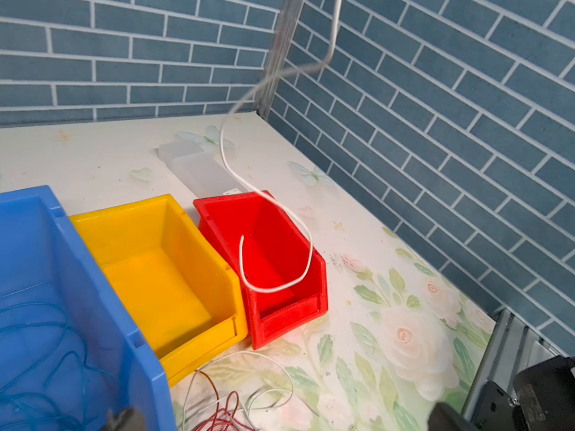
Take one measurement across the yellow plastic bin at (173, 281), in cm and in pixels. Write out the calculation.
Actual size ≈ 17.9 cm
Opposite edges: (127, 204), (217, 354)
Size in pixels = √((217 - 127)² + (354 - 204)²) = 175 px
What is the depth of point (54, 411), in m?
0.267
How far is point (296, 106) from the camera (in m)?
0.794
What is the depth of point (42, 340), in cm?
29.9
